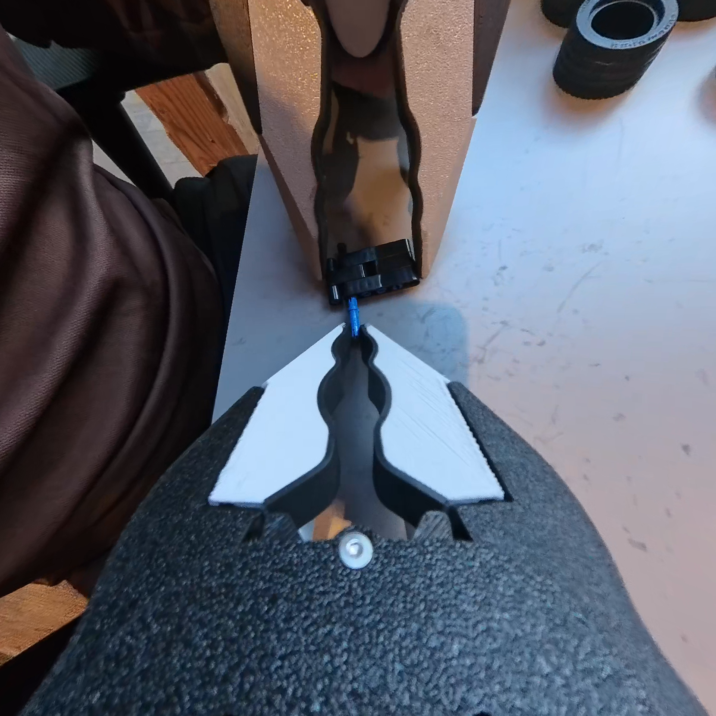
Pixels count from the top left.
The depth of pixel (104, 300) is 16.8 centimetres.
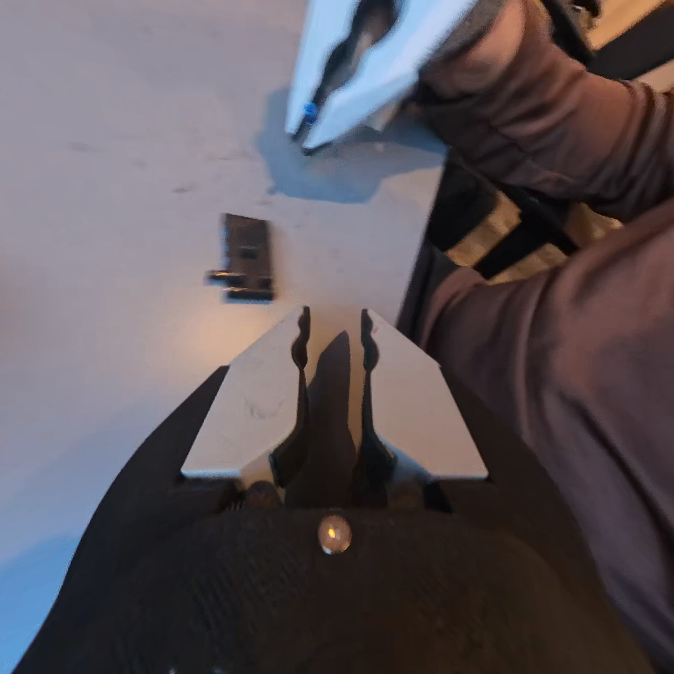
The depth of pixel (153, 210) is 13.7 centimetres.
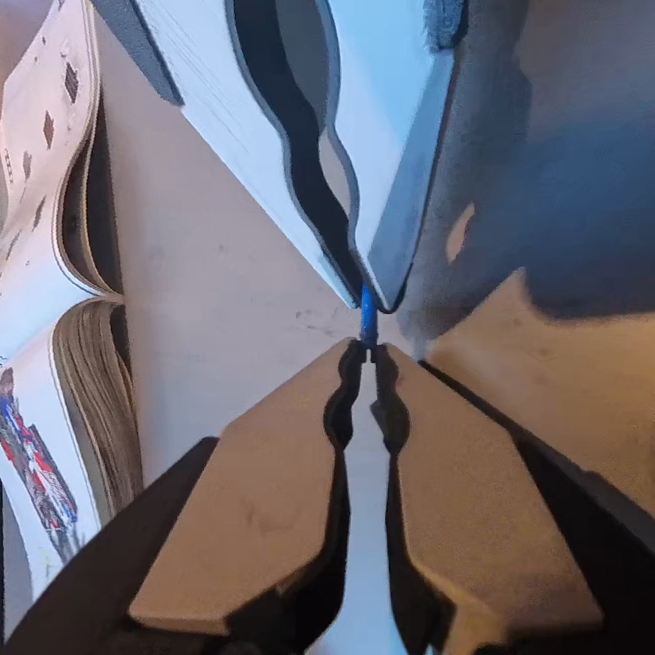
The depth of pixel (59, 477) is 29.6 centimetres.
